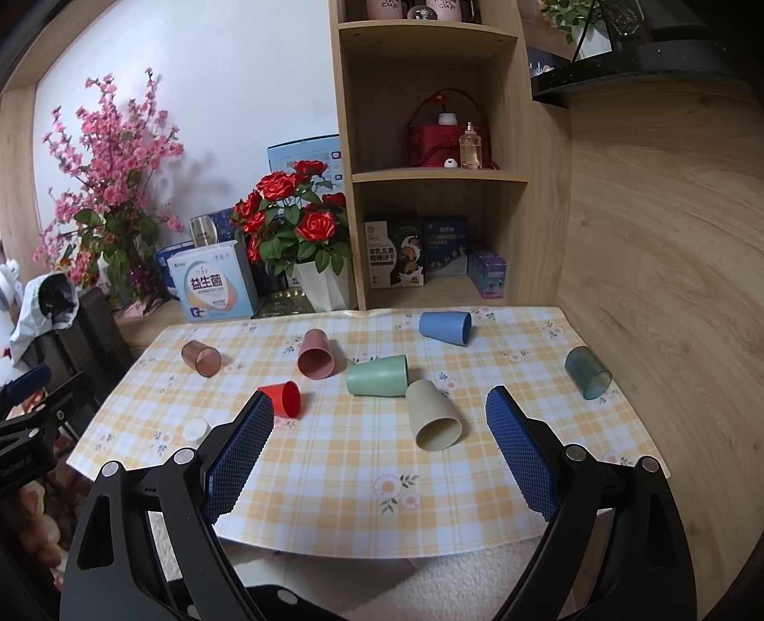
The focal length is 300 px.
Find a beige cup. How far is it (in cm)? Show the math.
Pixel: (436, 432)
Edge pixels: (410, 424), (450, 404)
Apparent size = sqrt((450 - 410)^2 + (424 - 404)^2) = 45 px
True size: about 6.4 cm
Depth = focal length * true size / apparent size = 300 * 6.4 / 45 = 42.7 cm
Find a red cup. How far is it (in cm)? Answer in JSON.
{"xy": [285, 395], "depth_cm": 47.2}
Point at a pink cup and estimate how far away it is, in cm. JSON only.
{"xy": [316, 358], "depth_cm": 59.2}
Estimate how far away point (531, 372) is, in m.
0.52
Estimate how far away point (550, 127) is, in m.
0.49
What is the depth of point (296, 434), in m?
0.45
